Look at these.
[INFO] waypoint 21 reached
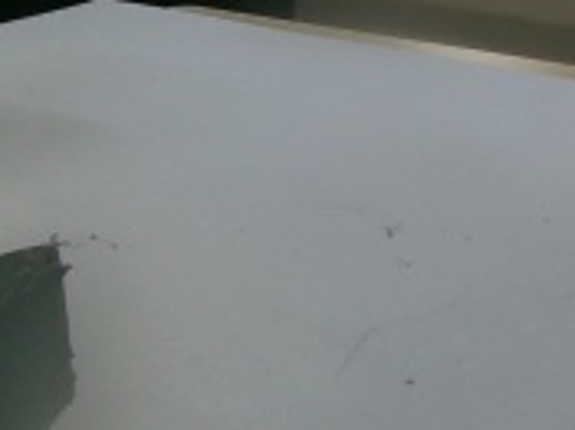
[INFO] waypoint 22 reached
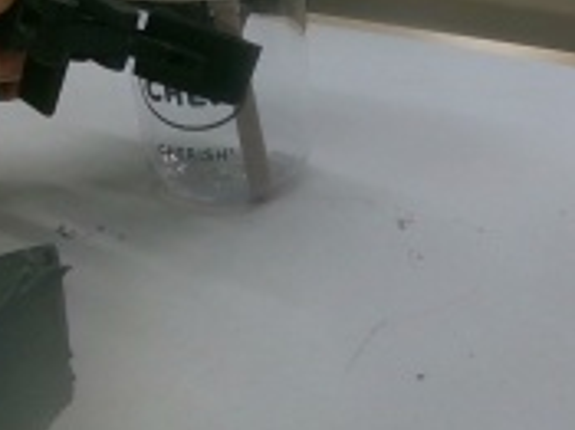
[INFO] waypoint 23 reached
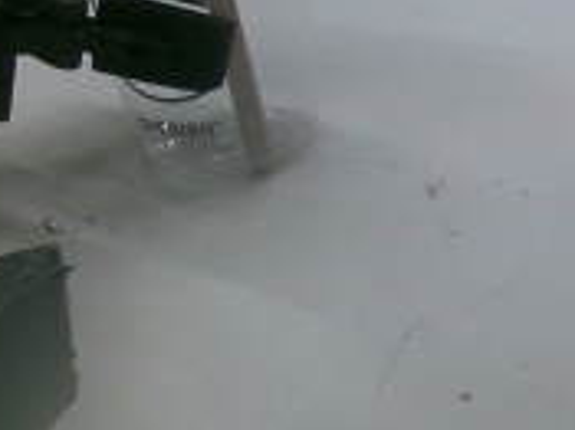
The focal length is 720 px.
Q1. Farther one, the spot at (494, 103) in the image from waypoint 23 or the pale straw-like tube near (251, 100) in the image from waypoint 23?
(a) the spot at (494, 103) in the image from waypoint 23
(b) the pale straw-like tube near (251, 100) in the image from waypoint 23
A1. a

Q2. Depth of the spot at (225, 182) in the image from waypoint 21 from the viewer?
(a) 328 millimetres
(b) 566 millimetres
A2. a

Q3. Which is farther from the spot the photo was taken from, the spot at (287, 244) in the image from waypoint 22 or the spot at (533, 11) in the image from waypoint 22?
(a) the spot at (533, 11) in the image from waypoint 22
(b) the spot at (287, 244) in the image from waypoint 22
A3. a

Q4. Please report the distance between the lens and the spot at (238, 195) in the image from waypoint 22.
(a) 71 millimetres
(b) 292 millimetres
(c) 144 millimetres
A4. b

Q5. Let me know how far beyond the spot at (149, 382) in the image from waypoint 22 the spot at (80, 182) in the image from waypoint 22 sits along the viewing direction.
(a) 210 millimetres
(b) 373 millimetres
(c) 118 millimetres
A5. c

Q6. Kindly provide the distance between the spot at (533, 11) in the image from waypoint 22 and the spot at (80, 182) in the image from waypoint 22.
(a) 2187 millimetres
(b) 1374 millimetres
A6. b

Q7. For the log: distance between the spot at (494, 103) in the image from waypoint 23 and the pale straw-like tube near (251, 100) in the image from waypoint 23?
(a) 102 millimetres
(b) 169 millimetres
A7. a

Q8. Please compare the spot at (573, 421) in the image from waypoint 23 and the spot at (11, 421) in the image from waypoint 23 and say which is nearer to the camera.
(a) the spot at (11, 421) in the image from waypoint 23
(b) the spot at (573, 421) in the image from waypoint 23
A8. a

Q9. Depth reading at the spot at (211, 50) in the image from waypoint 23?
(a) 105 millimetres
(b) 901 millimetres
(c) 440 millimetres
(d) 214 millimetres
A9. d

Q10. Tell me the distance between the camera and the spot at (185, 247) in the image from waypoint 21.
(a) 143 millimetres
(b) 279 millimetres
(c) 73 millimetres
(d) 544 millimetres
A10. b

